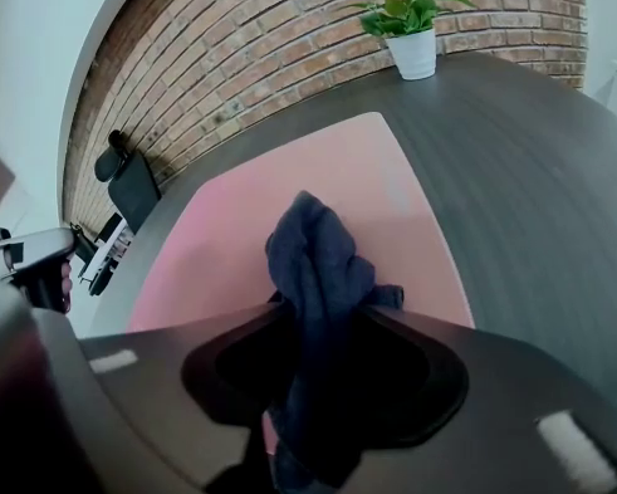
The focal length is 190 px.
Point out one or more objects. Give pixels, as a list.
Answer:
- little potted plant [409, 21]

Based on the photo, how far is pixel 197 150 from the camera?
0.709m

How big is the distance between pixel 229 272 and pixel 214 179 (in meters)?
0.316

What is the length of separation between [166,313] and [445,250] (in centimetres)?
31.6

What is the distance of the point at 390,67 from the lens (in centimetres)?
36.5

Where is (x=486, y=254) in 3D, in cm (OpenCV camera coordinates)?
(11.6, 1.0, 9.6)

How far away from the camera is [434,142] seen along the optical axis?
162 mm

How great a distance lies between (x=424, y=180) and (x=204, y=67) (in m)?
0.743

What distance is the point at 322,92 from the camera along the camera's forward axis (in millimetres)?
466

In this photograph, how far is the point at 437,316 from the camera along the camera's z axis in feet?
0.320

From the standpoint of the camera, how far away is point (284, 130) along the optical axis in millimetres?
396

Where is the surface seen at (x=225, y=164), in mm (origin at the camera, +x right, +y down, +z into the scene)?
(-225, -212, 455)

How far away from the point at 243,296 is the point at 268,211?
10.5 cm

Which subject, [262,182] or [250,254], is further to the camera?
[262,182]

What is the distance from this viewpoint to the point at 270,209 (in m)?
0.232

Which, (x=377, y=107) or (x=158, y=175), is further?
(x=158, y=175)

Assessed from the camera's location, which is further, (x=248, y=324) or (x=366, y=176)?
(x=366, y=176)

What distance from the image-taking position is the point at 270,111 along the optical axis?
542 mm
